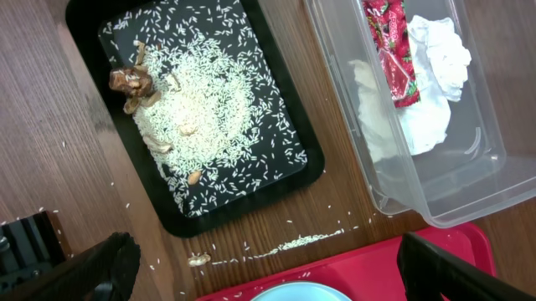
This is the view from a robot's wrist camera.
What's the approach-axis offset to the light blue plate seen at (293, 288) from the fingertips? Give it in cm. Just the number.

15.6

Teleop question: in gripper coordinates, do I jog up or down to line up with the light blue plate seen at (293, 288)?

down

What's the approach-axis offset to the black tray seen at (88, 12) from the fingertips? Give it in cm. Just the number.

26.6

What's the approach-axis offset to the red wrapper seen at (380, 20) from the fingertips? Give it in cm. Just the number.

28.0

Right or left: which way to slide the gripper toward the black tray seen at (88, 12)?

left

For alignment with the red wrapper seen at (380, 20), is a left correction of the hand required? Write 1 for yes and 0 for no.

0

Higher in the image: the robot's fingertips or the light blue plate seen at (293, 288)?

the robot's fingertips

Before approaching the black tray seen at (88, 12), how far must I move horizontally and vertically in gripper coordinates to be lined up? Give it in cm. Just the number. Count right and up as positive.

[-20.1, +7.9]

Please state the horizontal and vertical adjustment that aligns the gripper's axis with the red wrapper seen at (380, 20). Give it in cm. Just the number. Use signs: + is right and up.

[+13.1, +7.1]

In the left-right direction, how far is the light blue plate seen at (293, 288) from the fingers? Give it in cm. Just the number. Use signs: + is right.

+3.2

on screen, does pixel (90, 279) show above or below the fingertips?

below

